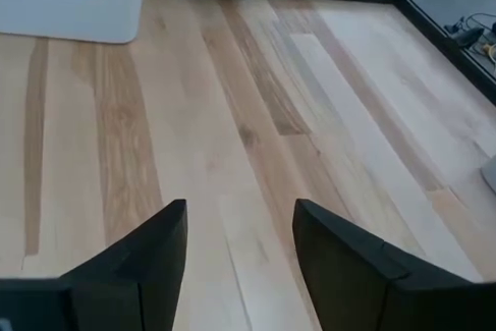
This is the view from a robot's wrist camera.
Operator: Would moving the gripper 40 centimeters in its pointing direction leave it still before the white bin at x=0, y=6?
Robot: No
Operator: What vertical offset, in the gripper frame, lies between the white bin at x=0, y=6 and the gripper's approach axis (centimeters)?
Robot: up 8.2
Operator: Should the TCP slide left or right to align with the white bin at x=0, y=6?
Robot: left
